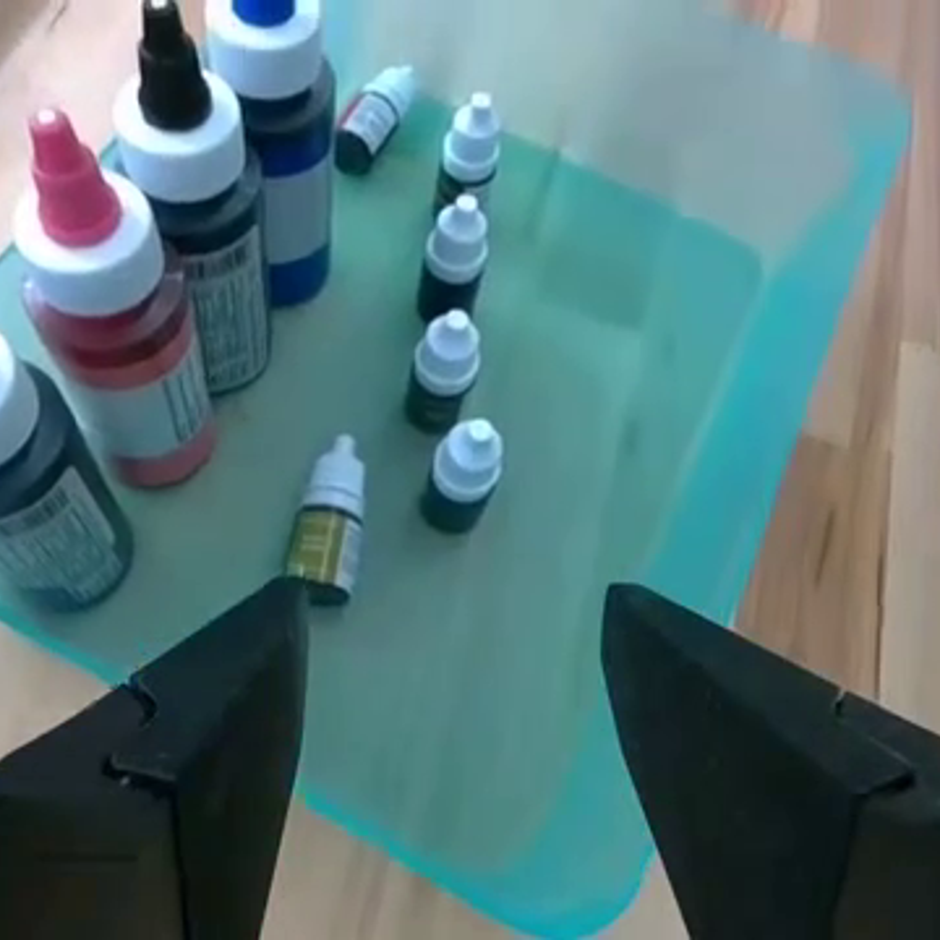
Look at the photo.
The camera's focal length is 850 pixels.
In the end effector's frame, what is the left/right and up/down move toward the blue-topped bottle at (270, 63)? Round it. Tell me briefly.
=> Move the gripper 4 centimetres left and 8 centimetres up.
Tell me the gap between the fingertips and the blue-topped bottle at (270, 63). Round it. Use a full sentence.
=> Right now, the blue-topped bottle at (270, 63) is 15 centimetres from the gripper tips.
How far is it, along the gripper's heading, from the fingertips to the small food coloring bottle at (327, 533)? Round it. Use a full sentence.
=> The small food coloring bottle at (327, 533) lies ahead of the gripper tips, along the gripper axis, by 12 centimetres.
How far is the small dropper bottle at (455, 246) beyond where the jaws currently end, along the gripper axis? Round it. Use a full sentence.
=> Measured along the approach axis, the fingertips are short of the small dropper bottle at (455, 246) by 16 centimetres.
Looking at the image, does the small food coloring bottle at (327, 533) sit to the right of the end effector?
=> no
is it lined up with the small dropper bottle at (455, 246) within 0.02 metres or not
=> no
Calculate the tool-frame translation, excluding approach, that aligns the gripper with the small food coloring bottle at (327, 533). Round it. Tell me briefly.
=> Move 3 centimetres left and 4 centimetres down.
